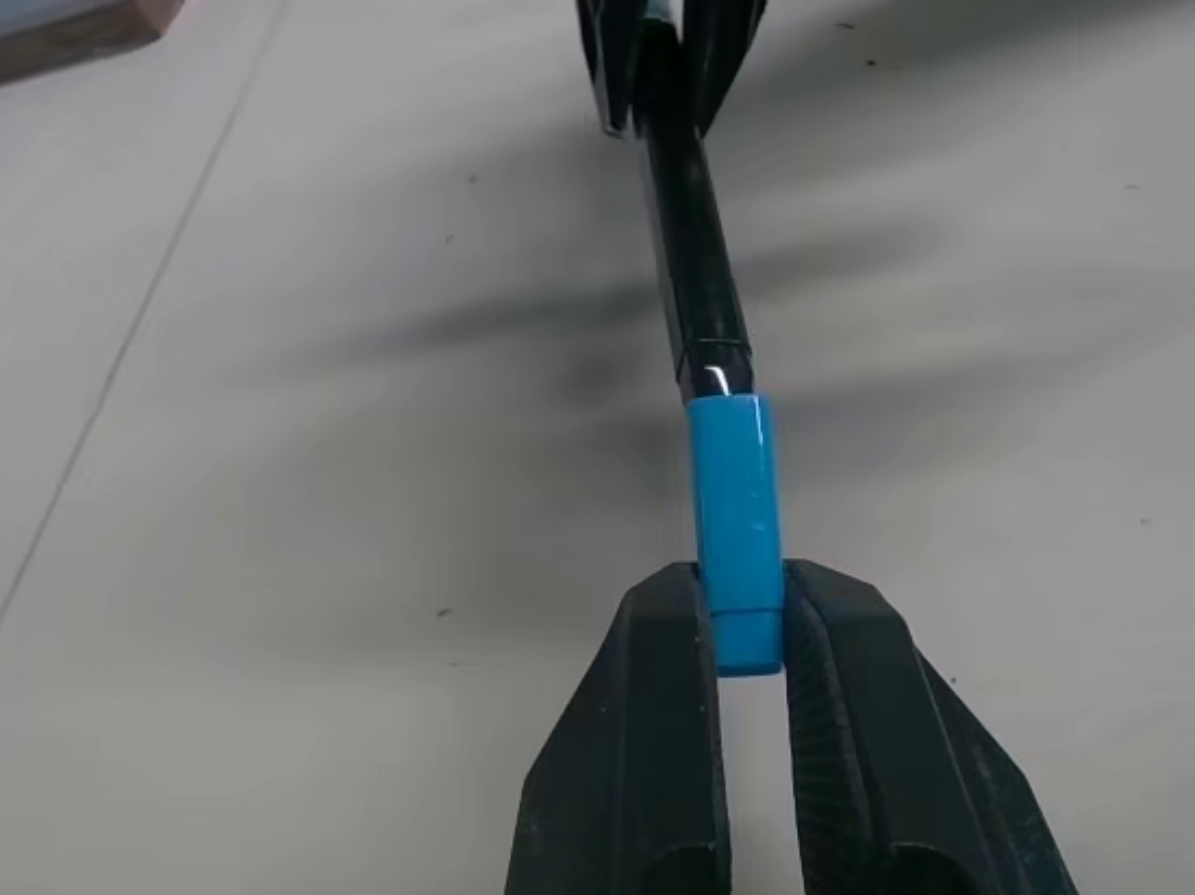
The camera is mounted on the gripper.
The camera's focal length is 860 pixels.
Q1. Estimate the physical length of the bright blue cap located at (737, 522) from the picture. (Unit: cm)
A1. 3.4 centimeters

